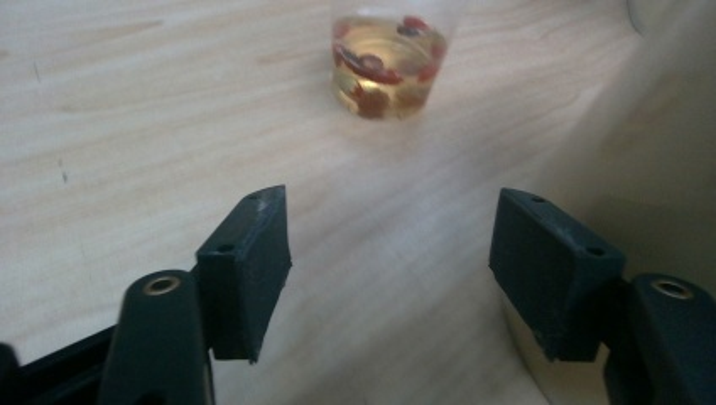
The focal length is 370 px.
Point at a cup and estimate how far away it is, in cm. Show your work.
Position in the image: (390, 36)
Edge pixels: (333, 59), (443, 59)
Span in pixels = 443 − 333 = 110 px
Actual span ≈ 5.0 cm
Depth = focal length × actual span ÷ span in pixels = 370 × 5.0 ÷ 110 = 16.8 cm
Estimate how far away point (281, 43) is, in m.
0.20
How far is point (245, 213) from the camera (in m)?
0.09
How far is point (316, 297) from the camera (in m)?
0.13
